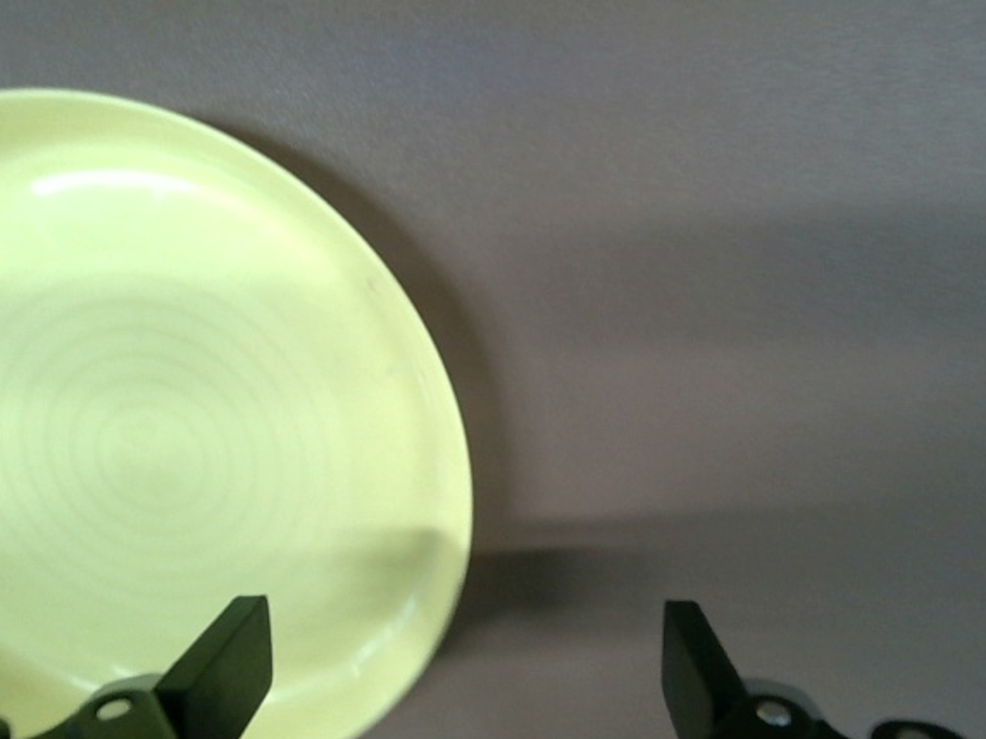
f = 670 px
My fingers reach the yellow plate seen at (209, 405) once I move 2.7 inches to the left, 2.0 inches up and 0.6 inches forward.
